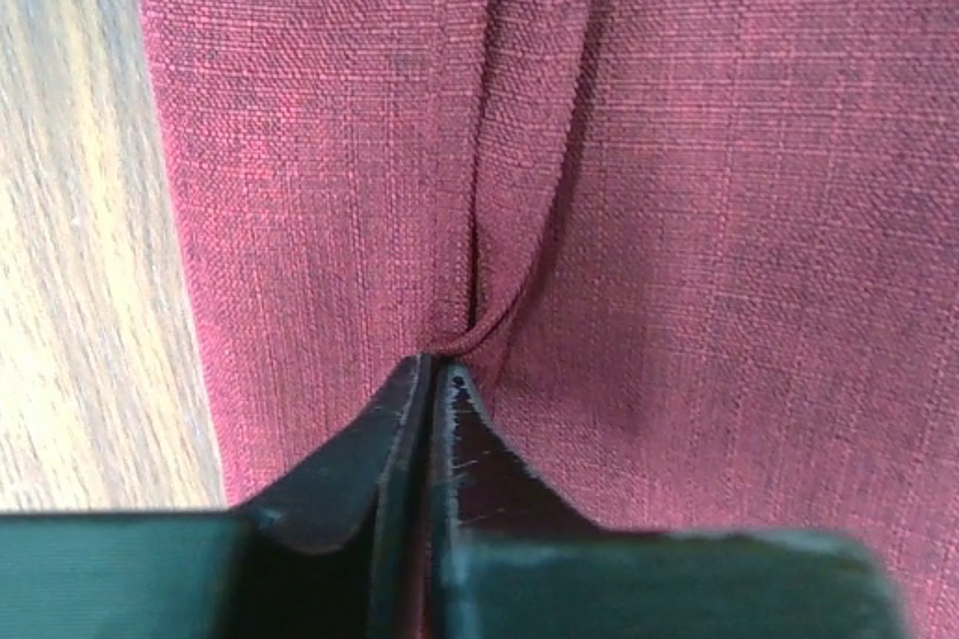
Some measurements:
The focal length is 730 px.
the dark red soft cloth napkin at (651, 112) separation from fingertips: 7 cm
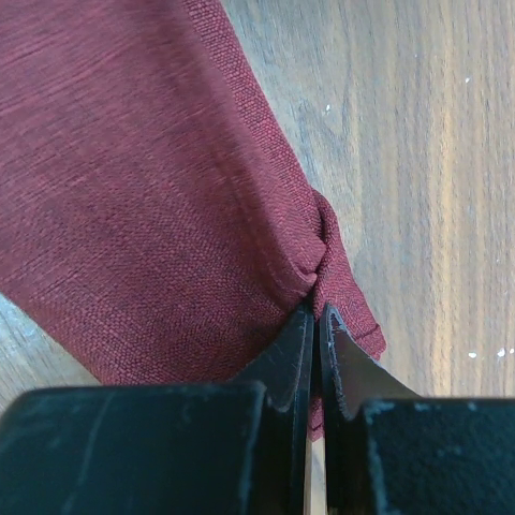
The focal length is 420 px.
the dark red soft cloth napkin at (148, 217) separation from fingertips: 6 cm
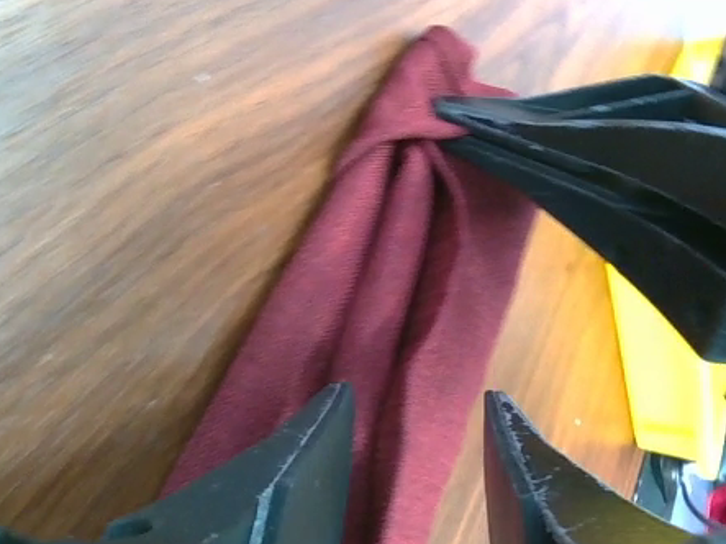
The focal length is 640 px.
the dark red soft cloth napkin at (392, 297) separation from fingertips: 6 cm
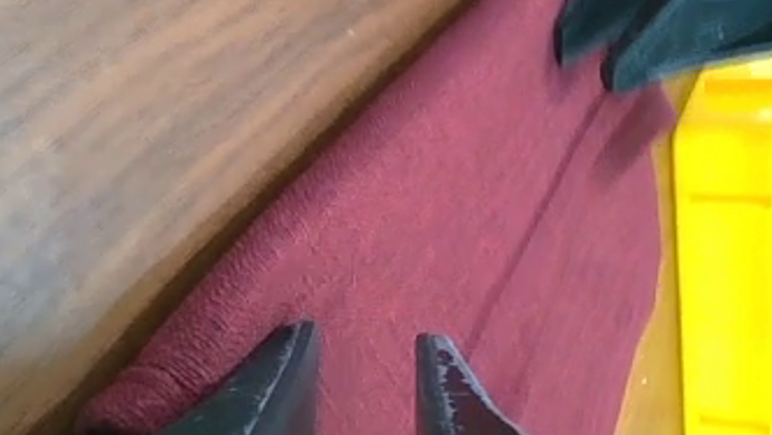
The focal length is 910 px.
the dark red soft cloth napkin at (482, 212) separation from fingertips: 8 cm
